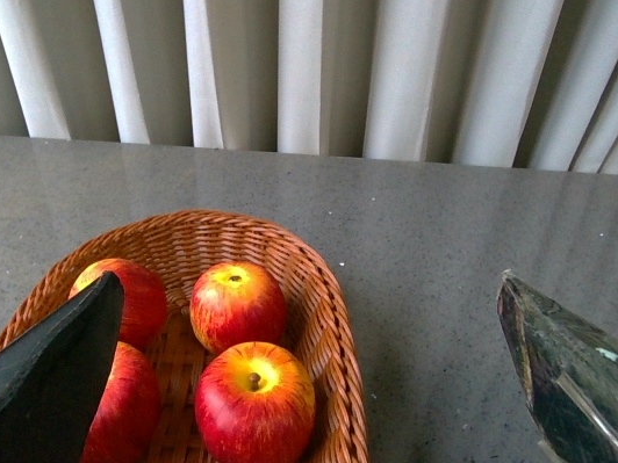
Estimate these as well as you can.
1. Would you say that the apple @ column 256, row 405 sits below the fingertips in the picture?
Yes.
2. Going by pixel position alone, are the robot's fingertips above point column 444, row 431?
Yes.
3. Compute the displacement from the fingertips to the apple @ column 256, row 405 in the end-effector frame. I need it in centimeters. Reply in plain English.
1.3 centimetres left, 15.7 centimetres down and 8.1 centimetres forward, relative to the hand.
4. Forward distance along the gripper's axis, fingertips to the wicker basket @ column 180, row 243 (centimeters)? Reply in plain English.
26.9 centimetres more.
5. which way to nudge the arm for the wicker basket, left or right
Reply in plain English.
Pretty sure it's left.
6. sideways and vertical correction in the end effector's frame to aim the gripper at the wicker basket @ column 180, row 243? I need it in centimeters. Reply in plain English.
In gripper coordinates, pointing the fingers straight at the wicker basket @ column 180, row 243 calls for a shift of 8.5 centimetres left and 18.6 centimetres down.
